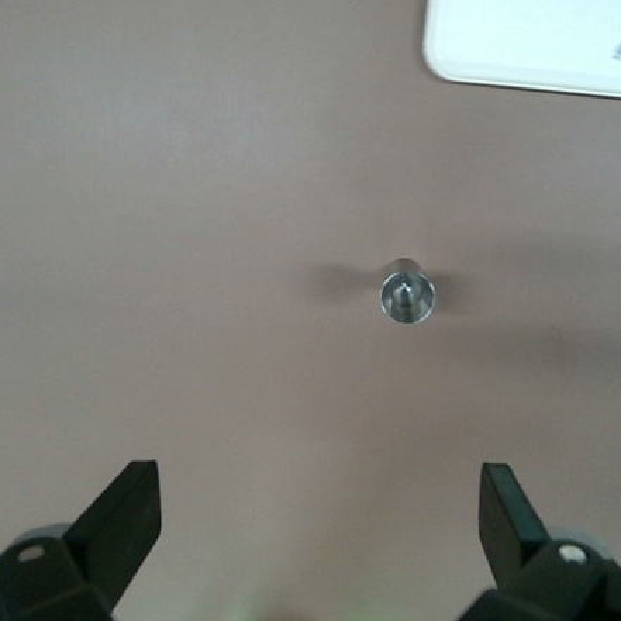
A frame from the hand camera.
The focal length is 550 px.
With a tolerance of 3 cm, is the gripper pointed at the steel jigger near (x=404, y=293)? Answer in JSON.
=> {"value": false}
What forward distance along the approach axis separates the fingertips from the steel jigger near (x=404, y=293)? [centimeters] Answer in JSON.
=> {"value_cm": 32.8}
